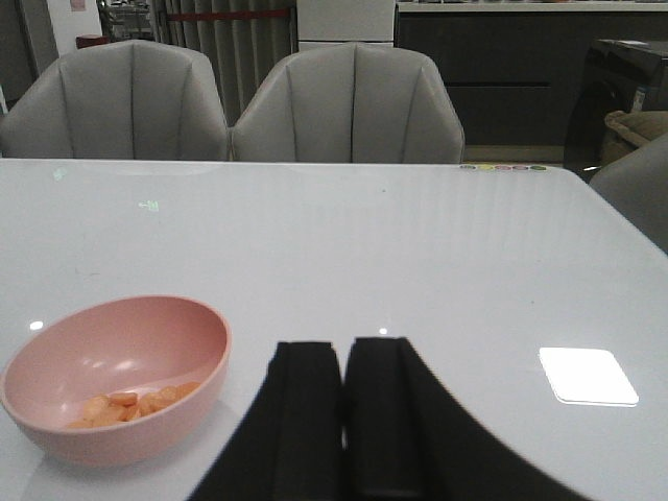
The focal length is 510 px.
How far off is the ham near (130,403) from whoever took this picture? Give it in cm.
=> It's about 34.3 cm away.
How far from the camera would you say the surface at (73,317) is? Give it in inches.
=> It's roughly 13.7 in from the lens.
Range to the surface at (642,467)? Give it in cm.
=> That's 30.4 cm.
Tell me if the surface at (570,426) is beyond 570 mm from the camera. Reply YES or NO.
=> NO
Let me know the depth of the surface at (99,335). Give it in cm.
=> Depth: 35.7 cm.
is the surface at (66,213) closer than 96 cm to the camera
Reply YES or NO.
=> YES
